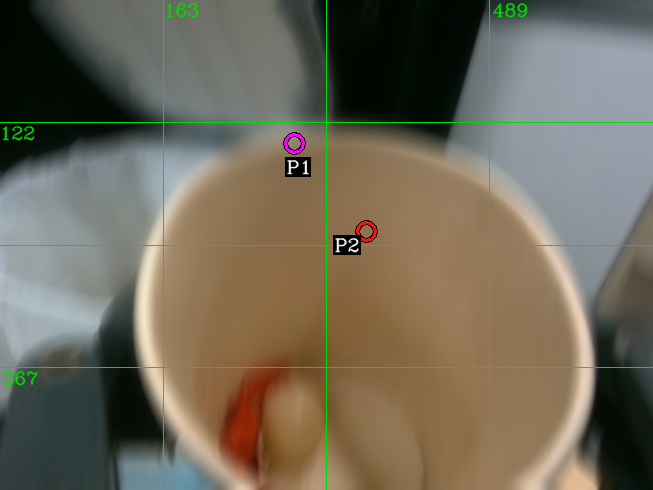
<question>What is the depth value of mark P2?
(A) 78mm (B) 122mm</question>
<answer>(B)</answer>
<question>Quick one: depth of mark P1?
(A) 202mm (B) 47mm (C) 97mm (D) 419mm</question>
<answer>(C)</answer>
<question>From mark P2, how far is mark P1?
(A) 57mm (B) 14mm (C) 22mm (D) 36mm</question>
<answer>(D)</answer>
